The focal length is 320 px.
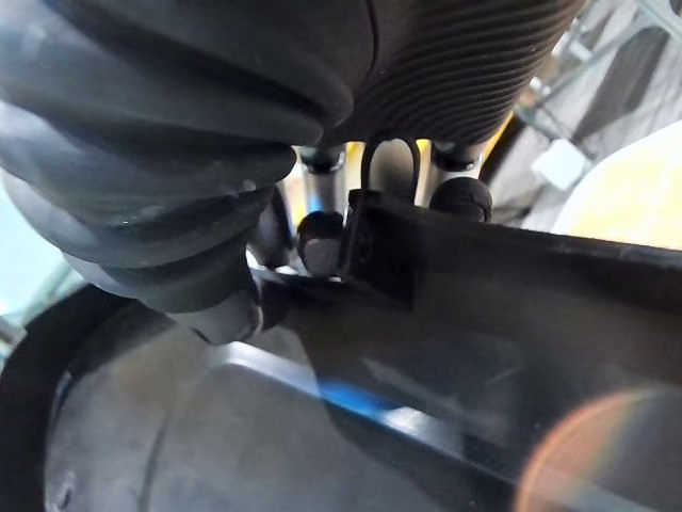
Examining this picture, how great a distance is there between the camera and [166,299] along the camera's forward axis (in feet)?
0.237

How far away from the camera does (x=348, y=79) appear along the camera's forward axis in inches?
2.37

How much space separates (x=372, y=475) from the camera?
96mm

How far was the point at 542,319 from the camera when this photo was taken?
0.097 m

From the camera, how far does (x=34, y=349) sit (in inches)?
5.73

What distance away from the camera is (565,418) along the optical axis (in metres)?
0.088

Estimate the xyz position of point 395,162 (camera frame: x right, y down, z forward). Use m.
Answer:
(0.021, -0.035, 0.106)

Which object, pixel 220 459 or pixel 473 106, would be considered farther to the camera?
pixel 220 459

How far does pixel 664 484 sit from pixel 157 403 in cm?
15.9

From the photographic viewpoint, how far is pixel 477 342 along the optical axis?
10.1 cm

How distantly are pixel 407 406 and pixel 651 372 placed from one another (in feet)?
0.215

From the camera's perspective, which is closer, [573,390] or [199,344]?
[573,390]

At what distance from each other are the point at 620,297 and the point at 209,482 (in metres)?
0.151

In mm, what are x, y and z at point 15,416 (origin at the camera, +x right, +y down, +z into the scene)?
(-138, 64, 137)

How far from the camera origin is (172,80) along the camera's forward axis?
43 mm

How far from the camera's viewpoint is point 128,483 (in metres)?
0.125

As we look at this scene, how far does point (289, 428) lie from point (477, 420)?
0.060 metres

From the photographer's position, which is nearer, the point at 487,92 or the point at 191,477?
the point at 487,92

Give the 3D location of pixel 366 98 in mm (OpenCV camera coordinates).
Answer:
(8, -39, 74)

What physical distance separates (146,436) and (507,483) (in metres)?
0.125

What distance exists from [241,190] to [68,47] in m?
0.030
